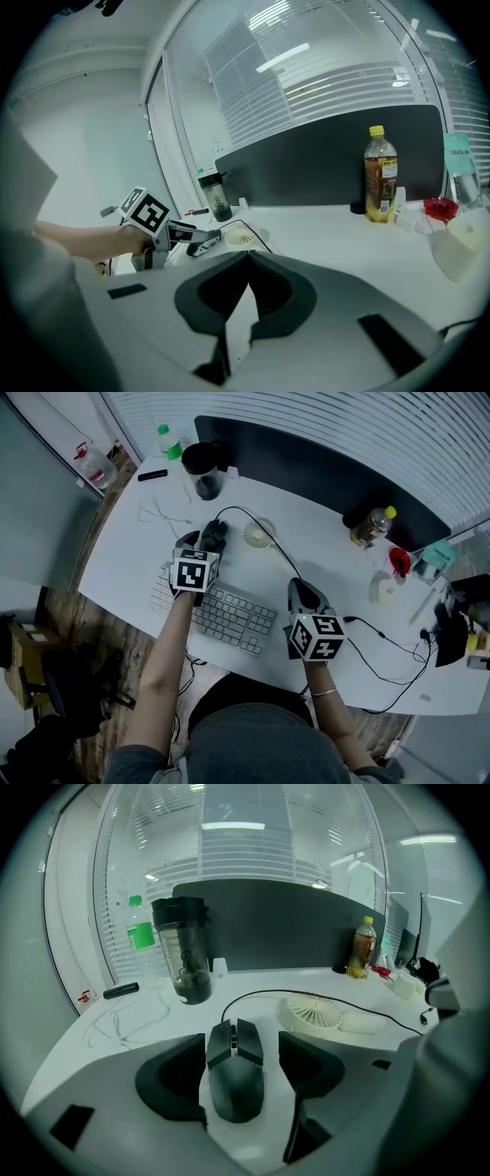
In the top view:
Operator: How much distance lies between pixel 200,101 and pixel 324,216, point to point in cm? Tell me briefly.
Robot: About 80.9 centimeters, straight-line.
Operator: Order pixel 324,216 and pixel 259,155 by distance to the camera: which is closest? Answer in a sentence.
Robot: Pixel 324,216 is in front.
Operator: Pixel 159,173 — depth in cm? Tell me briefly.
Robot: About 132.7 centimeters from the camera.
